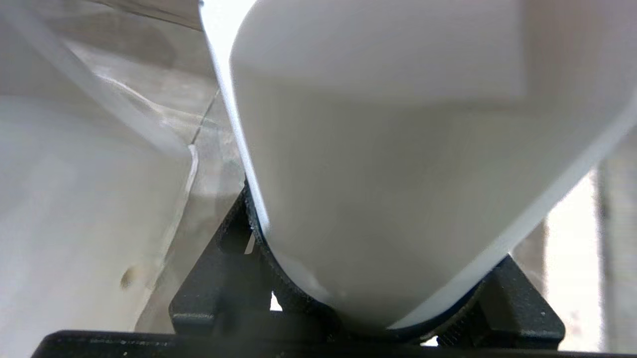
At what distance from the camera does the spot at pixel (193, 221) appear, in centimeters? 30.5 cm or so.
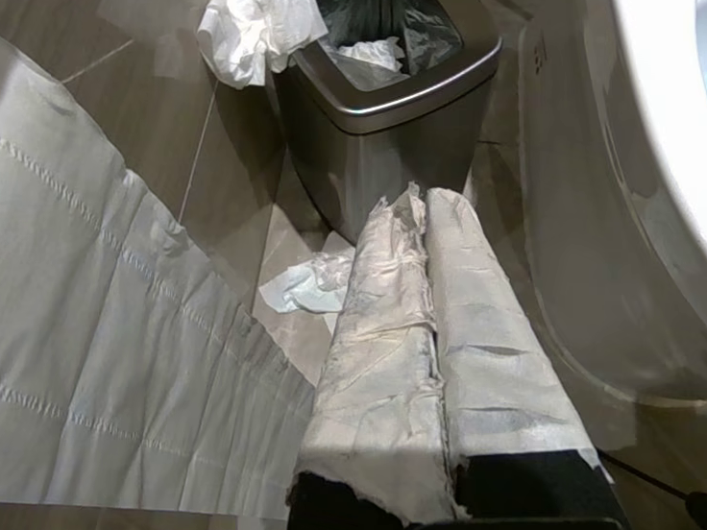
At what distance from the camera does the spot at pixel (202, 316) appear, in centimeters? 26.5 cm or so.
